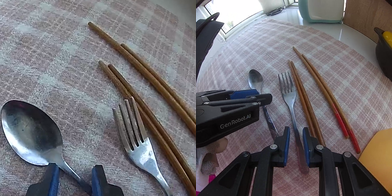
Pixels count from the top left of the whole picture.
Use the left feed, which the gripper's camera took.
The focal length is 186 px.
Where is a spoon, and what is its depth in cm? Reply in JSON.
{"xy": [30, 131], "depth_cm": 12.5}
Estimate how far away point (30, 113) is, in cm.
12.7
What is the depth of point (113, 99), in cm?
14.7
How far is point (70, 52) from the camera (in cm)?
15.1
